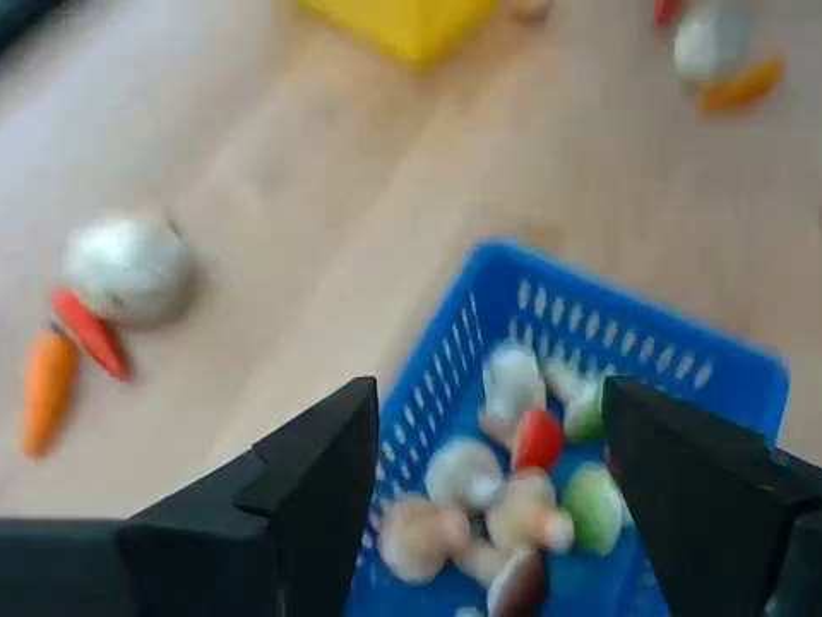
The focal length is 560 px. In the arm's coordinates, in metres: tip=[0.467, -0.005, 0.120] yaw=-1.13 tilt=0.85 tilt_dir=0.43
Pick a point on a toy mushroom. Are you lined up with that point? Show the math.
Toy mushroom: pixel (425, 530)
Going straight down, the gripper lands at: (465, 502)
Offset right in the picture ≈ -0.014 m
Offset up in the picture ≈ -0.010 m
Picture right, in the arm's axes = (cos(yaw), sin(yaw)) = (cos(-1.13), sin(-1.13)) = (0.427, -0.904)
Picture up, in the arm's axes = (-sin(yaw), cos(yaw)) = (0.904, 0.427)
Move = offset right × picture right + offset up × picture up = -0.014 × (0.427, -0.904) + (-0.010) × (0.904, 0.427) = (-0.015, 0.008) m
Goal = tip + move = (0.467, -0.005) + (-0.015, 0.008) = (0.452, 0.003) m
Length of the move = √((-0.015)² + 0.008²) = 0.017 m
Lined up (within 0.02 m)? 0.017 < 0.02, so yes
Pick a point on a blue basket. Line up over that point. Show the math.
Blue basket: pixel (524, 300)
Going straight down, the gripper lands at: (465, 502)
Offset right in the picture ≈ 0.023 m
Offset up in the picture ≈ 0.071 m
Picture right, in the arm's axes = (cos(yaw), sin(yaw)) = (cos(-1.13), sin(-1.13)) = (0.427, -0.904)
Picture up, in the arm's axes = (-sin(yaw), cos(yaw)) = (0.904, 0.427)
Move = offset right × picture right + offset up × picture up = 0.023 × (0.427, -0.904) + 0.071 × (0.904, 0.427) = (0.074, 0.010) m
Goal = tip + move = (0.467, -0.005) + (0.074, 0.010) = (0.541, 0.005) m
Length of the move = √(0.074² + 0.010²) = 0.075 m
Lined up before moving (within 0.02 m)? 0.075 ≥ 0.02, so no
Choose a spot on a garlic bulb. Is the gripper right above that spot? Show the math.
Garlic bulb: pixel (129, 264)
Going straight down, the gripper lands at: (465, 502)
Offset right in the picture ≈ -0.137 m
Offset up in the picture ≈ 0.090 m
Picture right, in the arm's axes = (cos(yaw), sin(yaw)) = (cos(-1.13), sin(-1.13)) = (0.427, -0.904)
Picture up, in the arm's axes = (-sin(yaw), cos(yaw)) = (0.904, 0.427)
Move = offset right × picture right + offset up × picture up = -0.137 × (0.427, -0.904) + 0.090 × (0.904, 0.427) = (0.023, 0.162) m
Goal = tip + move = (0.467, -0.005) + (0.023, 0.162) = (0.490, 0.157) m
Length of the move = √(0.023² + 0.162²) = 0.164 m
Lined up (within 0.02 m)? 0.164 ≥ 0.02, so no
